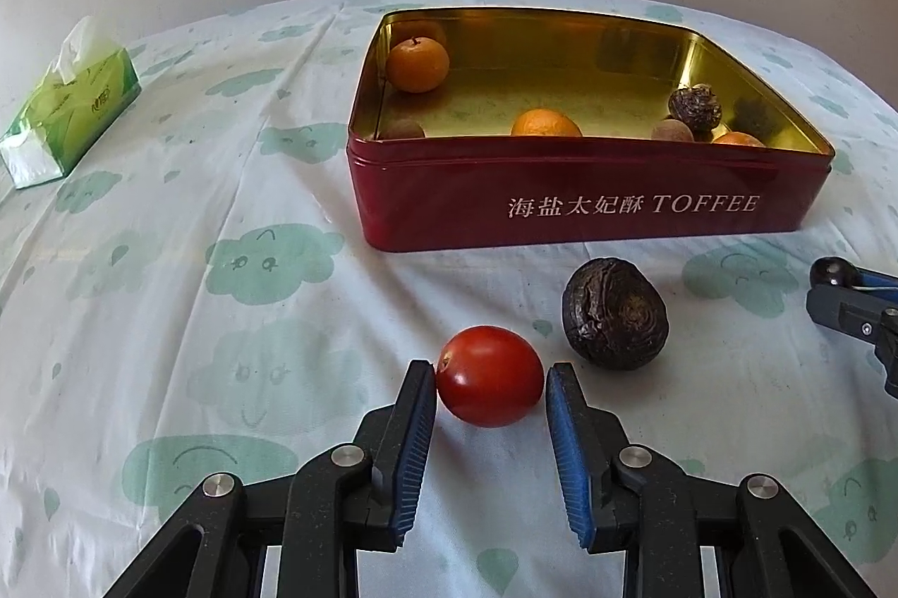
Question: Pulling the dark wrinkled fruit at [615, 314] to centre it in the picture: is the trailing edge its right or left side?
Answer: right

Question: Once the photo is flipped left to right, which side of the frame holds the tin at [585, 207], right or left?
Answer: left

